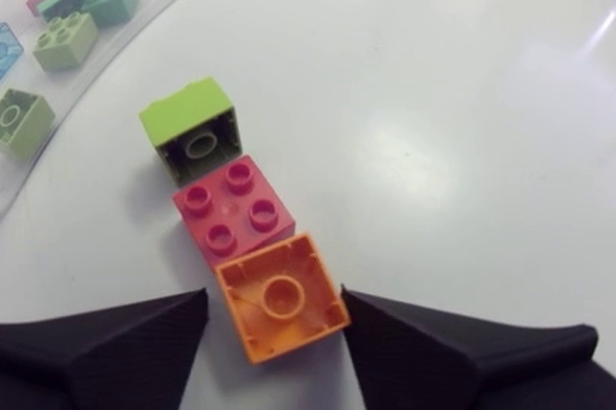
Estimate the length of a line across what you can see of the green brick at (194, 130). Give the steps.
Physical span: about 3.2 cm
Opposite edges: (155, 150), (235, 110)
Span in pixels = sqrt((235 - 155)^2 + (150 - 110)^2) = 89 px
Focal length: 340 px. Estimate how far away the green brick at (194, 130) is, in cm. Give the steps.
Depth = focal length * physical span / span in pixels = 340 * 3.2 / 89 = 12.2 cm
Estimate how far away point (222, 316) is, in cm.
11.7
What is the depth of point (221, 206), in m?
0.113
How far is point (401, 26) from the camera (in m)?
0.177
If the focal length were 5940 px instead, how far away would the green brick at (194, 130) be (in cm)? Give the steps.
Depth = focal length * physical span / span in pixels = 5940 * 3.2 / 89 = 213.6 cm
